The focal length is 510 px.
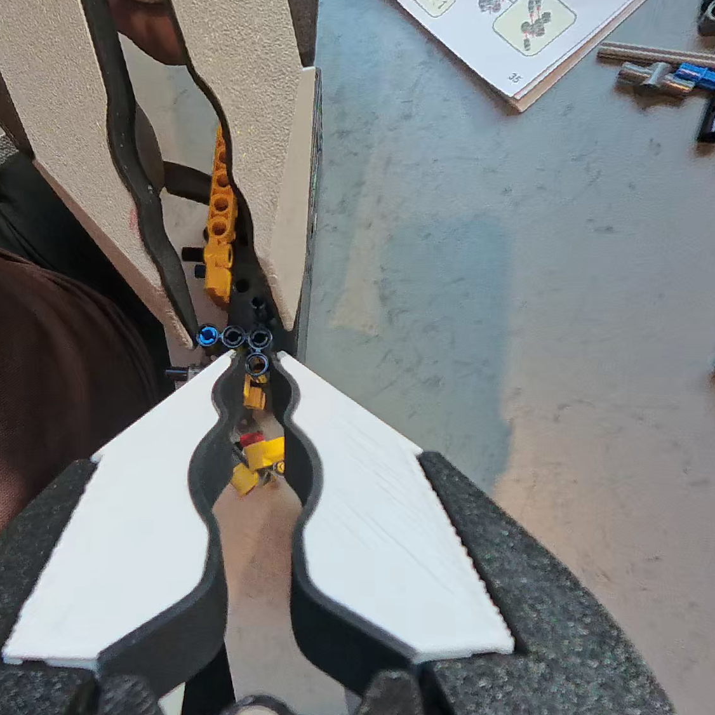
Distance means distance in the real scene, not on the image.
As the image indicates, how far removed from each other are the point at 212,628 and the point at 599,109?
227 mm

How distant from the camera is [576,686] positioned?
0.204ft

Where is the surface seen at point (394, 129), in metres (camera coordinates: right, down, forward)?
(0.011, -0.095, 0.236)

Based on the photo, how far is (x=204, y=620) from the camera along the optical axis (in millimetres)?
64

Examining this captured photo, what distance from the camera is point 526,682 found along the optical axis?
6.2 cm

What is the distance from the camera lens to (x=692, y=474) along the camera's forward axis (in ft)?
0.667

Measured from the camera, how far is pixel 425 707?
59 mm

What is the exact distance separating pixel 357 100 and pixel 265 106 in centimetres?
13.0

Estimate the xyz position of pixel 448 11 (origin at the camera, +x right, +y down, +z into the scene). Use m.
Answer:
(0.031, -0.137, 0.233)

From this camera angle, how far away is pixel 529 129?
0.740 ft

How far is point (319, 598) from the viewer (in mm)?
67

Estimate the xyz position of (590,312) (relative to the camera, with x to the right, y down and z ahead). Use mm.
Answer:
(83, -15, 215)

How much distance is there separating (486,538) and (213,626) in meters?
0.044

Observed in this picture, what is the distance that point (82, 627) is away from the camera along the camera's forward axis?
5.7 cm

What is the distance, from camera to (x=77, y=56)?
0.115 meters

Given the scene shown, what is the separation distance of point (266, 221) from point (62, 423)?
0.702 ft
